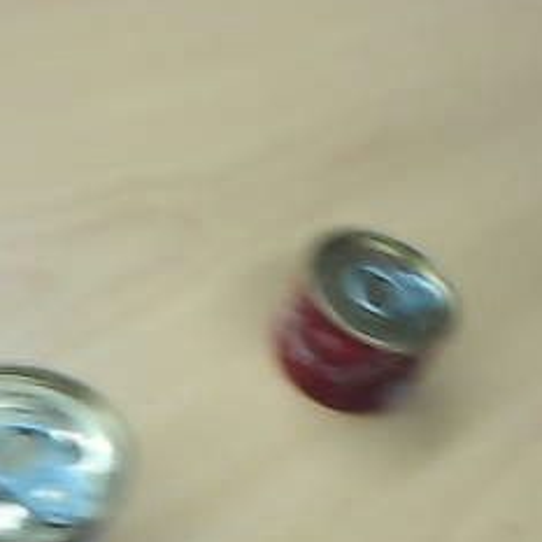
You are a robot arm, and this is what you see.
Input: If I flick the lid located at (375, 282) sideways toward whichever left-or-right border of the image is closest, does it go left or right?
Options: left | right
Output: right
Input: If the lid were dragged vertically to the bottom of the photo, would the bottom-left quarter contain it?
Options: no | yes
Output: no
